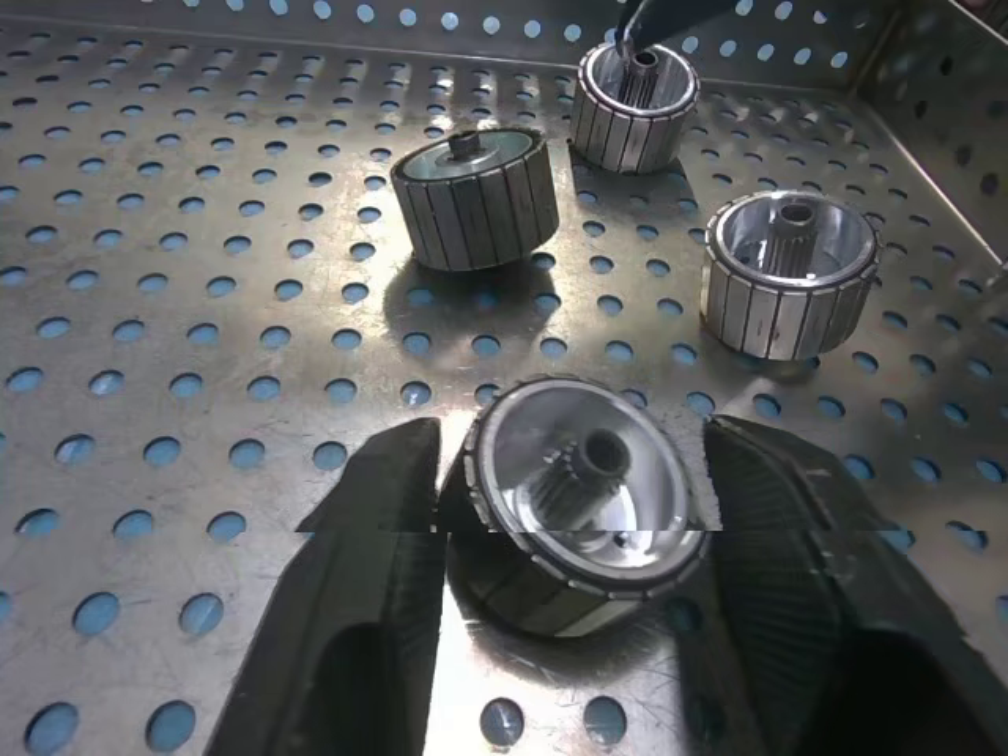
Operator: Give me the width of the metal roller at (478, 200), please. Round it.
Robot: The metal roller at (478, 200): about 3 centimeters.
